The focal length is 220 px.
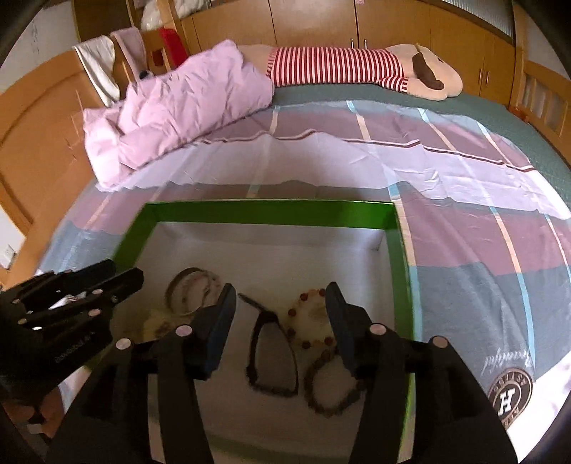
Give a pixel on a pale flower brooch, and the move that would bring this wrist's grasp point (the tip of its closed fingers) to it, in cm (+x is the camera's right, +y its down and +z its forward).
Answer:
[314, 314], offset (2.9, 4.0, 6.3)

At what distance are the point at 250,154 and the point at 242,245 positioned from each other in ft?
0.699

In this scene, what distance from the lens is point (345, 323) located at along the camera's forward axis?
0.266 ft

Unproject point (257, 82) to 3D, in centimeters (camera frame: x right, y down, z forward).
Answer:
(-6.4, -39.6, 48.1)

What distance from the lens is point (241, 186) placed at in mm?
333

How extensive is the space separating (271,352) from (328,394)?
2.52 inches

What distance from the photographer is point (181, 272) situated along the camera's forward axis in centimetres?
24.4

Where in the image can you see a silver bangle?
(178, 282)

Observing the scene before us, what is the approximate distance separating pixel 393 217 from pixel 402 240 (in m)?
0.028

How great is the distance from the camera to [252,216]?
0.701 feet

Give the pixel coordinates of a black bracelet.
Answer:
(271,357)

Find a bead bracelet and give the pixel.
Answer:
[321,389]

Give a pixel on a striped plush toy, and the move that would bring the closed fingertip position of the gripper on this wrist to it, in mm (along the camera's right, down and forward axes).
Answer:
[357,68], offset (281, -650, 487)

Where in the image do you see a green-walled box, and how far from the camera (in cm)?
[264,207], 20.3 cm

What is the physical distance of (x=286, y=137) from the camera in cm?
41.1

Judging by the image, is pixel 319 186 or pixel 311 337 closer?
pixel 311 337

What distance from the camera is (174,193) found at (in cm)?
35.3

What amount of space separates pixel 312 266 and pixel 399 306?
107mm

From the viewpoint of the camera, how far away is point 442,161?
31.0 centimetres

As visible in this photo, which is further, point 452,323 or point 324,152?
point 324,152

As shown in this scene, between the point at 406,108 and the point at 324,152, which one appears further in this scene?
the point at 406,108

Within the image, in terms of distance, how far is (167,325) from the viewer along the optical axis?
17.6 centimetres

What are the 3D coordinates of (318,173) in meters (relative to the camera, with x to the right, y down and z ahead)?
(0.055, -0.090, 0.324)
